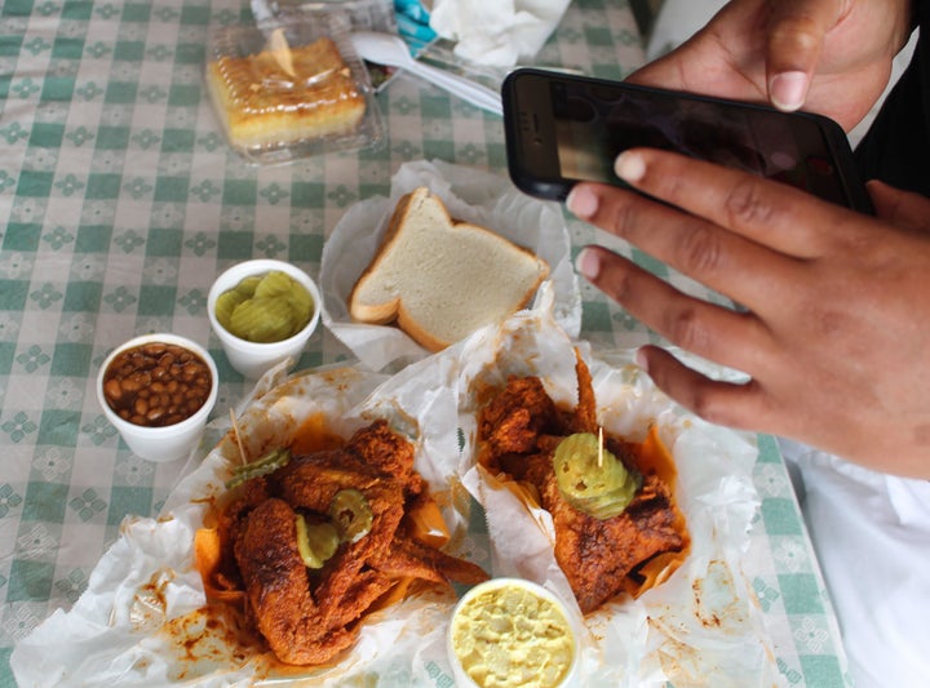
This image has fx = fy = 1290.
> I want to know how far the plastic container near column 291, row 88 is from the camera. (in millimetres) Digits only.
812
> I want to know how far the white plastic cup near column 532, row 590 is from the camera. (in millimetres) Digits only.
622
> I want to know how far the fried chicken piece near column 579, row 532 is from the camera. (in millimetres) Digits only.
647
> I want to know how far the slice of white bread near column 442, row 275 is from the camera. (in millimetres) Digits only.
766
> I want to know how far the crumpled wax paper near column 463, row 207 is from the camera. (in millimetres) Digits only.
800
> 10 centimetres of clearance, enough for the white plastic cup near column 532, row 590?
yes
